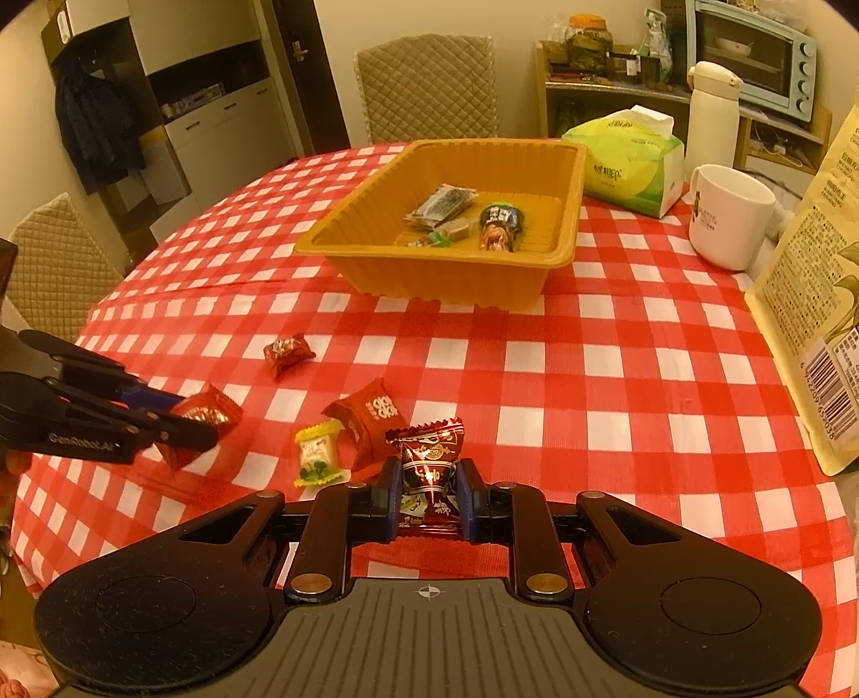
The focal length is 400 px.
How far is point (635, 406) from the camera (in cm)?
23.3
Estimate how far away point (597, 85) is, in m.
0.75
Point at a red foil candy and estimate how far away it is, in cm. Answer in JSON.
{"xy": [293, 350], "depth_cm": 29.5}
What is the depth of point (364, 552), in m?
0.20
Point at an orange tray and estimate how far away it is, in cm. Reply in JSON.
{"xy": [538, 175], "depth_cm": 41.8}
